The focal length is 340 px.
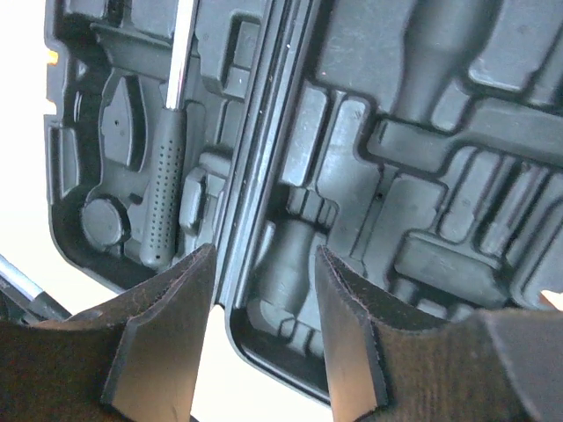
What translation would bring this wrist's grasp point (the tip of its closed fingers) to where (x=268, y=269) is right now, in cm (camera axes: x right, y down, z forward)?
(0.0, 1.7, 5.8)

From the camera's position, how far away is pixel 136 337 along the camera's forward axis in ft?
0.225

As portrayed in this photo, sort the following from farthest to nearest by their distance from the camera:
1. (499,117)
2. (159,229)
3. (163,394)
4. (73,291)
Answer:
(73,291) → (159,229) → (499,117) → (163,394)

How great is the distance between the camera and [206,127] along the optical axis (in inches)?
8.36

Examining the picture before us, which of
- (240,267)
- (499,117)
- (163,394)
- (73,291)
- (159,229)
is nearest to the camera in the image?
(163,394)

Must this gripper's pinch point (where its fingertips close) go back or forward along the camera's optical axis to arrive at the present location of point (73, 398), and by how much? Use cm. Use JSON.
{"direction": "back", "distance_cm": 9.6}

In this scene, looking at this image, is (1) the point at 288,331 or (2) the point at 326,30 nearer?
(2) the point at 326,30

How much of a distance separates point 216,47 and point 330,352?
0.503 ft

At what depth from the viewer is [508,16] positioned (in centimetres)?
13.2

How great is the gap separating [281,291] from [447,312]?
94 millimetres

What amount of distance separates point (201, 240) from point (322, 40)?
13.5cm

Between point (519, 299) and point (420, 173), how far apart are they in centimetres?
7.2

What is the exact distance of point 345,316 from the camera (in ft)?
0.286

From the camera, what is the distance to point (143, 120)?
0.725 feet

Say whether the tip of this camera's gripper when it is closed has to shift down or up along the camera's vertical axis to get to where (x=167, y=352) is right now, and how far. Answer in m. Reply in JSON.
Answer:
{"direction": "down", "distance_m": 0.017}

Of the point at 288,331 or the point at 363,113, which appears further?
the point at 288,331

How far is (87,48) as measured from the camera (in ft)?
0.698

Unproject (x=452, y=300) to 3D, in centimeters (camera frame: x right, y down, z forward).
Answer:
(8.5, 4.5, 16.7)

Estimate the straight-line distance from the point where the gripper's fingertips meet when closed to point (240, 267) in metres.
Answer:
0.054

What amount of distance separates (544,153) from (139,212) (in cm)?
22.8

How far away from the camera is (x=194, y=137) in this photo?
21.0 centimetres

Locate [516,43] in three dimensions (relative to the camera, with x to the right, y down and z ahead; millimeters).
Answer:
(93, -65, 132)

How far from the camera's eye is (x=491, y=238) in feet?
0.506

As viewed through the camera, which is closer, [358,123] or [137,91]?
[358,123]

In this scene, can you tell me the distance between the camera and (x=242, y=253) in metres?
0.196

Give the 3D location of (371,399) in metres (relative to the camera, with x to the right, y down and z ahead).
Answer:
(0.018, 0.037, 0.066)

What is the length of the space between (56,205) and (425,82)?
246 mm
